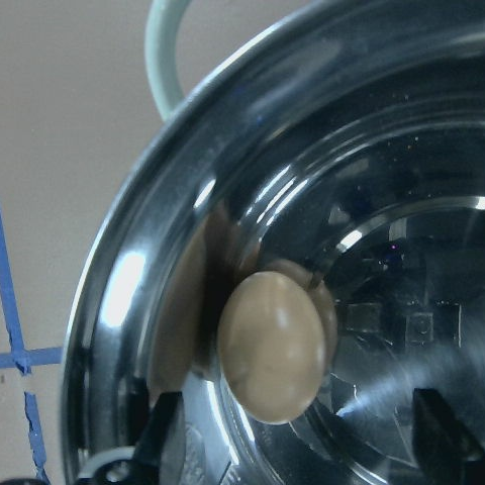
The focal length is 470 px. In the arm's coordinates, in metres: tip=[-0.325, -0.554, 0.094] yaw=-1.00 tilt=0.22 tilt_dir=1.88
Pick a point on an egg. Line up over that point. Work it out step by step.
Egg: pixel (271, 344)
Where the gripper would land: (303, 389)
Error right in the image ≈ -0.011 m
Error up in the image ≈ 0.018 m
Image right, in the arm's axes = (cos(yaw), sin(yaw)) = (cos(-1.00), sin(-1.00)) = (0.540, -0.841)
Image up, in the arm's axes = (-sin(yaw), cos(yaw)) = (0.841, 0.540)
Move = error right × image right + error up × image up = -0.011 × (0.540, -0.841) + 0.018 × (0.841, 0.540) = (0.009, 0.019) m
Target = tip + move = (-0.325, -0.554) + (0.009, 0.019) = (-0.316, -0.535) m
Distance to move = √(0.009² + 0.019²) = 0.021 m
Already lined up (within 0.02 m)? 0.021 ≥ 0.02, so no
